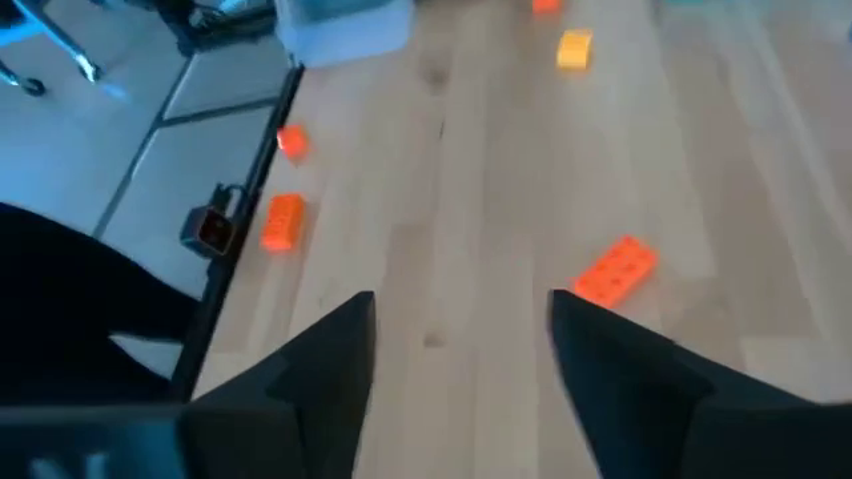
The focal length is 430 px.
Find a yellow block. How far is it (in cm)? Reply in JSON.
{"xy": [575, 44], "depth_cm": 48.3}
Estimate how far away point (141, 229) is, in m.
1.972
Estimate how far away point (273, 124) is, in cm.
60.5
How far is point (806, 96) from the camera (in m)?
0.386
